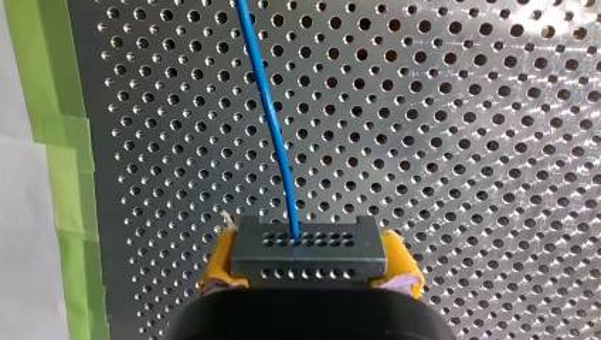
Tell me the distance from the camera to the surface at (267,74). Reply in plain English.
That's 12.3 in.

Looking at this photo, what's the depth of the surface at (435,14)? Reply in plain English.
The depth is 11.3 in.

If you measured straight from the surface at (267,74) to the surface at (152,123) with a ruler, what would you get? Reply in plain English.
Looks like 4.1 in.

